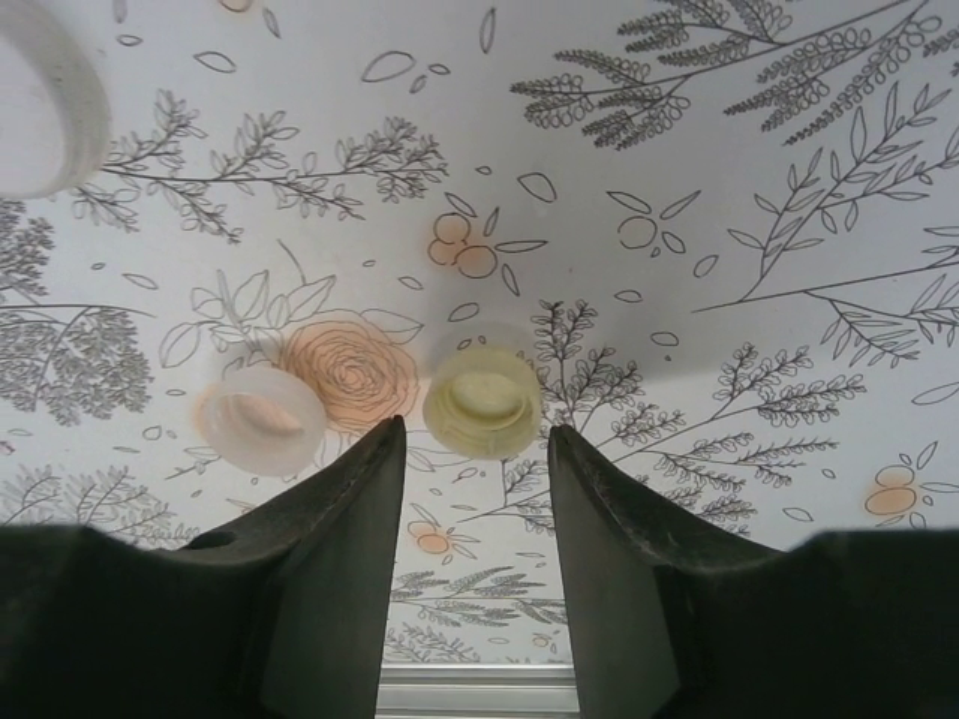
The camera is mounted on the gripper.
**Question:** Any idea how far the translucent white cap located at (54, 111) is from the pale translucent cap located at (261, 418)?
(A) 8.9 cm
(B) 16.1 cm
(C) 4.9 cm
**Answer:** A

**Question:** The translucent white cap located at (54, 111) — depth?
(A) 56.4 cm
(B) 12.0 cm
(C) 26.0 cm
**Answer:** B

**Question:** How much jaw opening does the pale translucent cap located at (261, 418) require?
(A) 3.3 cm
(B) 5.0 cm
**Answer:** A

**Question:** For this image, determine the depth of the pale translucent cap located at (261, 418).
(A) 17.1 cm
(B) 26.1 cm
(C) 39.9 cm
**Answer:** A

